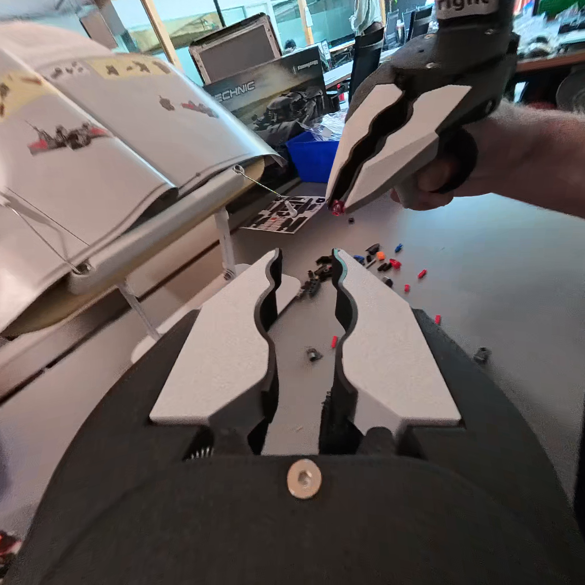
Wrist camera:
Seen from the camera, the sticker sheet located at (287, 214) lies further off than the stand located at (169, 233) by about 335 millimetres.
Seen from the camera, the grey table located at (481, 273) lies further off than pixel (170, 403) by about 269 millimetres.
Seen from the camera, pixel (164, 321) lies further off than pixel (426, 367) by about 387 millimetres.
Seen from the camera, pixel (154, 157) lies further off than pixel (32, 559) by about 245 millimetres.
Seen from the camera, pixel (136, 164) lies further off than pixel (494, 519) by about 220 millimetres.
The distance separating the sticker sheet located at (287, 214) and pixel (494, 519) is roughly 617 millimetres.
